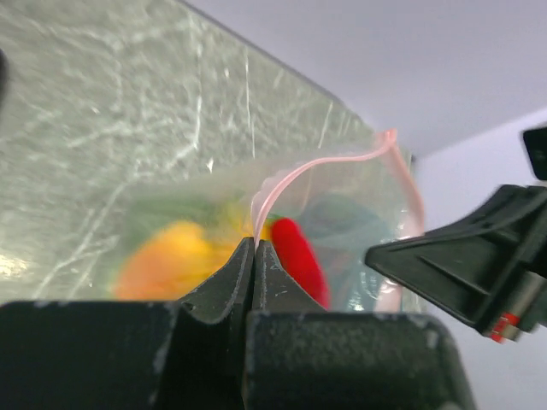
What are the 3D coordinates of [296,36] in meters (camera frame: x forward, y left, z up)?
(0.659, -0.047, 0.339)

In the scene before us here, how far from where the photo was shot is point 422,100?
2.553ft

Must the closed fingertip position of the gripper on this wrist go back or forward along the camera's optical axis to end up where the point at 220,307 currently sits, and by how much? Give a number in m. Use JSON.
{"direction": "back", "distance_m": 0.074}

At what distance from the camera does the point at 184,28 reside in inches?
22.97

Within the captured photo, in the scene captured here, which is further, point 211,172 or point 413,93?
point 413,93

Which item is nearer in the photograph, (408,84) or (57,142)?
(57,142)

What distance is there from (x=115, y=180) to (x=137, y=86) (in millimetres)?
156

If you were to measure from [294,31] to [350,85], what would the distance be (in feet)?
0.628

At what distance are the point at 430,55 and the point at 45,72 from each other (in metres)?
0.666

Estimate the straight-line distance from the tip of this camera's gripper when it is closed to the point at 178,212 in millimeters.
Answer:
357

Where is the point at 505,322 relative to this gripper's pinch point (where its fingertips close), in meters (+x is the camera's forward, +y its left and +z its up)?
(0.055, -0.150, -0.053)

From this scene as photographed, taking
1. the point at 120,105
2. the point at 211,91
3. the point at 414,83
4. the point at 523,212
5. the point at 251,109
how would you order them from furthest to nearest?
the point at 414,83 > the point at 251,109 > the point at 211,91 > the point at 120,105 > the point at 523,212

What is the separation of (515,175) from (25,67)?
0.945m

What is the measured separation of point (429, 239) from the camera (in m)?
0.227

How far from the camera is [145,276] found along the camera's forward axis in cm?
40.9

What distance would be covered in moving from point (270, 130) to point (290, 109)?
0.283ft

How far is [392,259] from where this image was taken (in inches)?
9.13

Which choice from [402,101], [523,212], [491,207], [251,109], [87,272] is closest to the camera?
[523,212]

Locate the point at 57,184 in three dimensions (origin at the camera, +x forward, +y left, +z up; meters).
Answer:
(0.398, 0.258, 0.028)

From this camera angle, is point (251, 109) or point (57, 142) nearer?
point (57, 142)

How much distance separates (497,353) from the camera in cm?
69.9

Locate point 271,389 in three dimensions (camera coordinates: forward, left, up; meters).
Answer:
(0.029, 0.000, -0.016)

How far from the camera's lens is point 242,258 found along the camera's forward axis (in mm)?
117

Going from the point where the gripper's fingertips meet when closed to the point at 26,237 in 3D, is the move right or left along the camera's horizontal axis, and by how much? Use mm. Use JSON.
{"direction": "left", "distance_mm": 265}

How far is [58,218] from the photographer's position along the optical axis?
0.389m

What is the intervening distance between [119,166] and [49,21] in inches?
8.55

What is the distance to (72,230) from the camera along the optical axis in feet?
1.292
